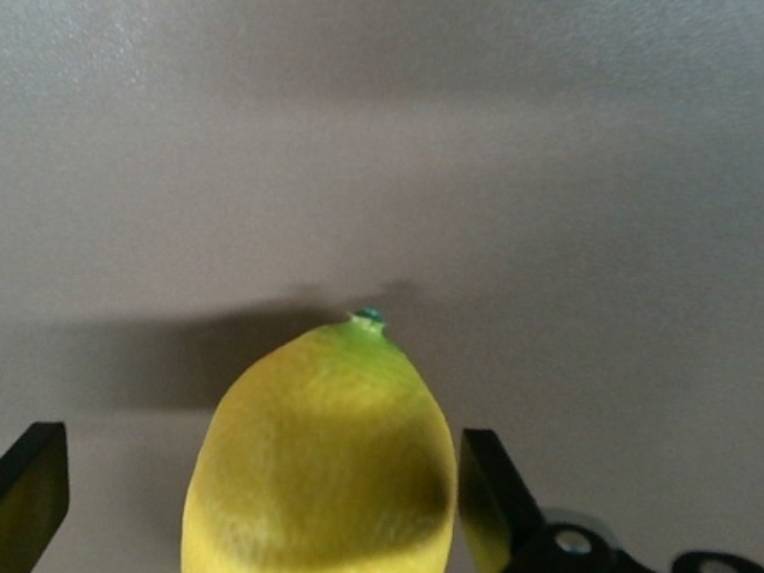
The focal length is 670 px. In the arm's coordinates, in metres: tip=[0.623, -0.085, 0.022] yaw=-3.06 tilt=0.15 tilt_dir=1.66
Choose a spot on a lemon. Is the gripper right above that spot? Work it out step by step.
Lemon: at (319, 475)
Going straight down, the gripper lands at: (264, 460)
Error right in the image: about 0.013 m
Error up in the image: about 0.017 m (measured in the arm's xy plane; from this camera angle, the point appears below the landing spot)
Image right, in the arm's axes = (cos(yaw), sin(yaw)) = (cos(-3.06), sin(-3.06)) = (-0.997, -0.082)
Image up, in the arm's axes = (-sin(yaw), cos(yaw)) = (0.082, -0.997)
Move = error right * image right + error up * image up = 0.013 * (-0.997, -0.082) + 0.017 * (0.082, -0.997) = (-0.012, -0.018) m
Goal = tip + move = (0.623, -0.085) + (-0.012, -0.018) = (0.611, -0.103) m
Distance to move = sqrt((-0.012)^2 + (-0.018)^2) = 0.022 m
Lined up (within 0.02 m)? 0.022 >= 0.02, so no
